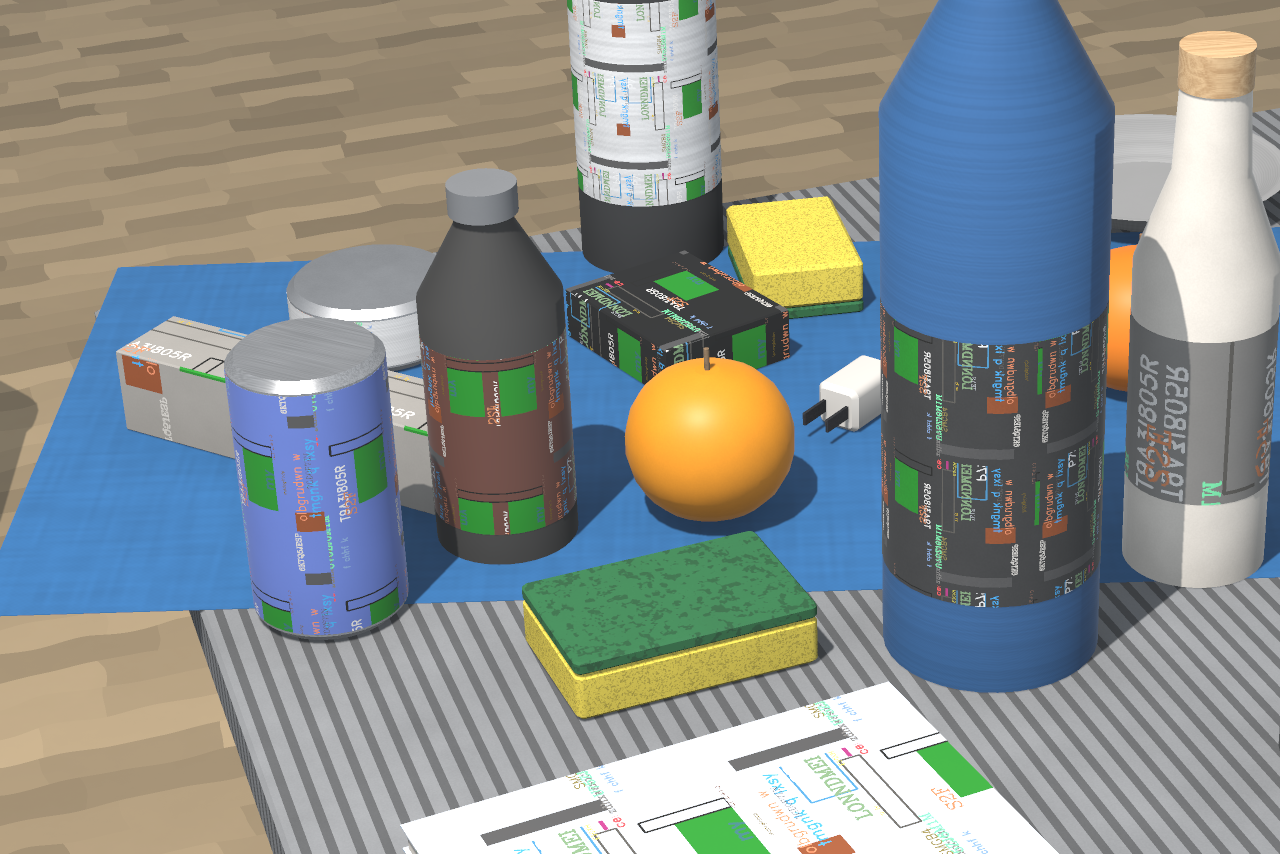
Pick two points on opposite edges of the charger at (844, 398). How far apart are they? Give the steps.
True span ≈ 2.8 cm
Endpoints: (830, 376), (863, 425)
Span in pixels = sqrt((863 - 830)^2 + (425 - 376)^2) = 59 px
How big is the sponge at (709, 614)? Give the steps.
True span ≈ 11.3 cm
Endpoints: (536, 655), (806, 592)
Span in pixels = sqrt((806 - 536)^2 + (655 - 592)^2) = 277 px
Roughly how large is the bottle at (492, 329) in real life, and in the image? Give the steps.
True span ≈ 17.3 cm
Endpoints: (480, 169), (510, 563)
Span in pixels = sqrt((510 - 480)^2 + (563 - 169)^2) = 395 px
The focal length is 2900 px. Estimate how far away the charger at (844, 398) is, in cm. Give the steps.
Distance = focal length * true span / span in pixels = 2900 * 2.8 / 59 = 137.6 cm
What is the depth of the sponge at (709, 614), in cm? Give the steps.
Distance = focal length * true span / span in pixels = 2900 * 11.3 / 277 = 118.3 cm
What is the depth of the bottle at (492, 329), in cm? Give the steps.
Distance = focal length * true span / span in pixels = 2900 * 17.3 / 395 = 127.0 cm
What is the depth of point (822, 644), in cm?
119.7
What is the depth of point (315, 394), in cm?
115.9
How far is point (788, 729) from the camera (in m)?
1.123
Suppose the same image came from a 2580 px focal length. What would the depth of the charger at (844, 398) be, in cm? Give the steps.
Distance = focal length * true span / span in pixels = 2580 * 2.8 / 59 = 122.4 cm
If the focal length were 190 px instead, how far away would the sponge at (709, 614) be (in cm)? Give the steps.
Distance = focal length * true span / span in pixels = 190 * 11.3 / 277 = 7.8 cm
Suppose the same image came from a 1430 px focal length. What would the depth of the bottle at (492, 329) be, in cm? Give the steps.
Distance = focal length * true span / span in pixels = 1430 * 17.3 / 395 = 62.6 cm
